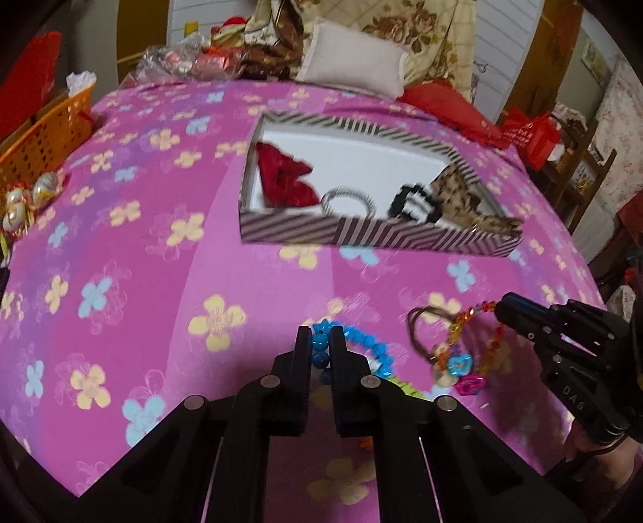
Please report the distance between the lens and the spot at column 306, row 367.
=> Estimated at 88 mm.
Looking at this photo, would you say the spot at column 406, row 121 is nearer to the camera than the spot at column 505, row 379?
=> no
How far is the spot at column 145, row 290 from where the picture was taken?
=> Depth: 157 mm.
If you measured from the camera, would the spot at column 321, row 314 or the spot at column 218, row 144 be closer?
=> The spot at column 321, row 314 is the nearer one.
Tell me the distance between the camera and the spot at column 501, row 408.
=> It's 148 mm away.
